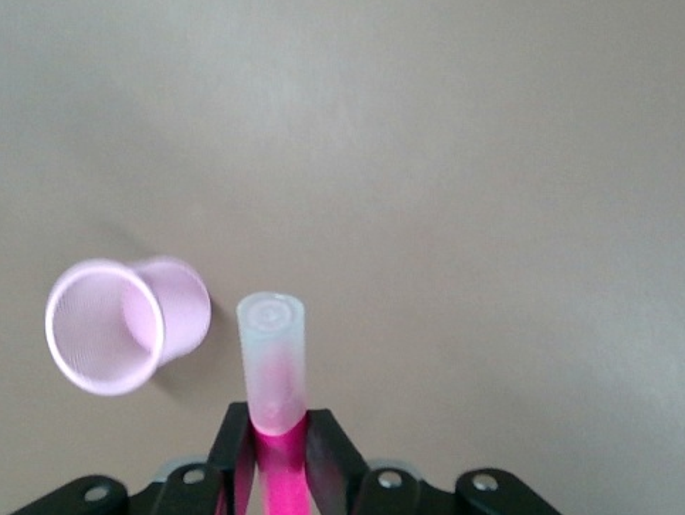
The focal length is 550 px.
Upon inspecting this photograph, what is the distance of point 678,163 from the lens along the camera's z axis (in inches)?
15.85

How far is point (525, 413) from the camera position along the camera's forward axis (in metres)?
0.43

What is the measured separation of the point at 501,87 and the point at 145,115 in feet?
0.95

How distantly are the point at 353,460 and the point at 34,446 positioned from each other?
1.577ft

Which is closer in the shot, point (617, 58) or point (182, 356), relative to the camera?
point (617, 58)

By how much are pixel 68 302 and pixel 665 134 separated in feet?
1.47

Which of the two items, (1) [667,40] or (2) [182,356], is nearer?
(1) [667,40]

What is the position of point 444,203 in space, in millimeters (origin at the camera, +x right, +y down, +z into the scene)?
(78, -42, 428)

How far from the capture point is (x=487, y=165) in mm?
421

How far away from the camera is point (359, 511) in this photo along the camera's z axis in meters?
0.10

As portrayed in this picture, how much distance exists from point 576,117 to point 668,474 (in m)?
0.27

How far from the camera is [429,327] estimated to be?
435 mm

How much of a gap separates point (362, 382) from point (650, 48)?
0.33 m

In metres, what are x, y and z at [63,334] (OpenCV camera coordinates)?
(-0.202, 0.055, 0.388)

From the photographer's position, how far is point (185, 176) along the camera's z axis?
455mm

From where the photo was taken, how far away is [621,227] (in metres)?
0.41

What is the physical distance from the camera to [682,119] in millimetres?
400

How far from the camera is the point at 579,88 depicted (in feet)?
1.34

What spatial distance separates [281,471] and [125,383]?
0.880 feet

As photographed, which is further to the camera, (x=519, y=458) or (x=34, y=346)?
(x=34, y=346)

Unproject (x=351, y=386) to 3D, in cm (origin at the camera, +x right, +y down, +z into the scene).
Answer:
(0.6, 10.4, 44.7)
